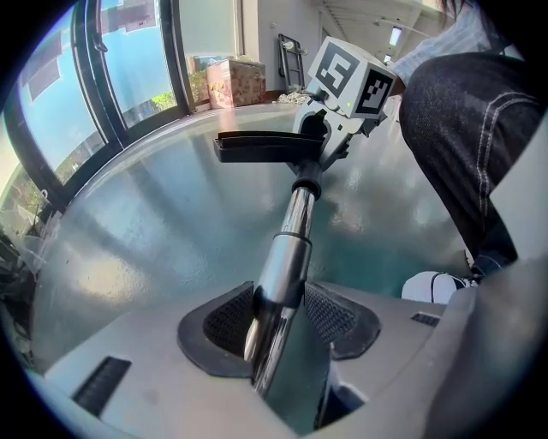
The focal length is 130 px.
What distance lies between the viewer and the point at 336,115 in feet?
0.481

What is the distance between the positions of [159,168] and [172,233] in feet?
1.028

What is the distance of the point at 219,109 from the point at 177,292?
160.0cm

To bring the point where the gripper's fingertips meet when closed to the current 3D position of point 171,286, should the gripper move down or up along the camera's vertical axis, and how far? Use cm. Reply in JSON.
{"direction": "down", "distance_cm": 3.4}

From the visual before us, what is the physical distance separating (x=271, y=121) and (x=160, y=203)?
24.15 inches

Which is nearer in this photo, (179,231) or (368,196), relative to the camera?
(179,231)

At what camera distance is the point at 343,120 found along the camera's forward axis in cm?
14.2

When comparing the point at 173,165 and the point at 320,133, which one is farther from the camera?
the point at 173,165

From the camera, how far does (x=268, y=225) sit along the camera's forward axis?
184 mm

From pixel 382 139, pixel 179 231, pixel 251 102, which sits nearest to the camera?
pixel 179 231

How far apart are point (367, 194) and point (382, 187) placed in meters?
0.064

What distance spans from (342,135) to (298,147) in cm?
6.7

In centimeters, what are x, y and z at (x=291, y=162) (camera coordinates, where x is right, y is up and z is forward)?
(2.4, 8.7, 18.9)

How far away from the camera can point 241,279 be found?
13.9cm

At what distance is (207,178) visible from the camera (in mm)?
259

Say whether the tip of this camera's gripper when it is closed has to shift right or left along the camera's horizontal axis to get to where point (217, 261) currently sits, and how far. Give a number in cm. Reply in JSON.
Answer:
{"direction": "left", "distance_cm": 8.3}

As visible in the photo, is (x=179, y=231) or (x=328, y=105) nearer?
(x=328, y=105)

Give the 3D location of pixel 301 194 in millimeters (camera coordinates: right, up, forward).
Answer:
(29, 28, 143)

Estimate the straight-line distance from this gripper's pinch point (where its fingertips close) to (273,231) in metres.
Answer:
0.077

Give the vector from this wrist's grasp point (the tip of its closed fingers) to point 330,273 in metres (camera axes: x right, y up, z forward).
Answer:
(0.056, -0.012, 0.030)

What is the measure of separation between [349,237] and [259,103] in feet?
5.577

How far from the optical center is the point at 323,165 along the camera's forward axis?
0.200 m

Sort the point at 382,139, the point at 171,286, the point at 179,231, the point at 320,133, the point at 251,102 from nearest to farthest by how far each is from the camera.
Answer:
the point at 171,286 → the point at 179,231 → the point at 320,133 → the point at 382,139 → the point at 251,102

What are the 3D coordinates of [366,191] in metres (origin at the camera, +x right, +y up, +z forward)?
(0.187, 0.056, 0.231)

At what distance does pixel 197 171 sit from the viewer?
0.282 meters

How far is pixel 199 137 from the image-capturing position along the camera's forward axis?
458 mm

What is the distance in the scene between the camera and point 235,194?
0.226m
